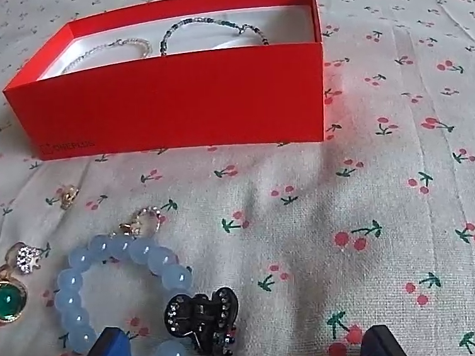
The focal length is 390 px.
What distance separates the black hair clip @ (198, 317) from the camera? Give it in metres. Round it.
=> 0.13 m, roughly.
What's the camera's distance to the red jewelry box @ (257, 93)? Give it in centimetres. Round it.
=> 18 cm or so.
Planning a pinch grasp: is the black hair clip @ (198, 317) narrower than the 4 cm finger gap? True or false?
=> true
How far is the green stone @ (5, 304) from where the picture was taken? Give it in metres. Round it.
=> 0.15 m from the camera.
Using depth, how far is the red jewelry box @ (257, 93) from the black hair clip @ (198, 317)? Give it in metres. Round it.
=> Somewhere around 0.11 m.
